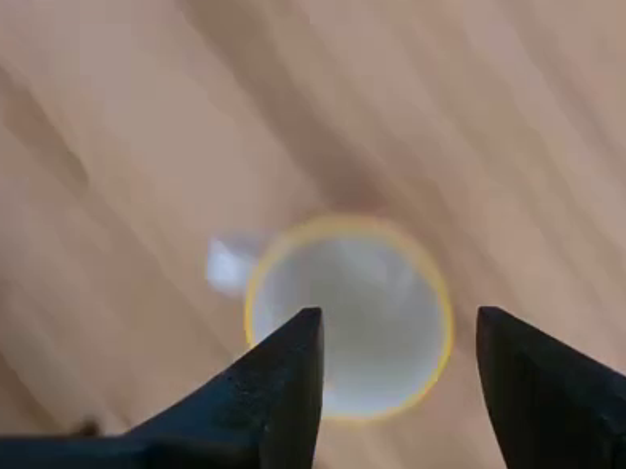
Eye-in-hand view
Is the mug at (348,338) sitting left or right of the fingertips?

left

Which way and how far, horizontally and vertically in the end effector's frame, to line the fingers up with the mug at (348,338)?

1.4 centimeters to the left / 6.1 centimeters down

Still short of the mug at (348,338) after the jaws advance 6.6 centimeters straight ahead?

yes

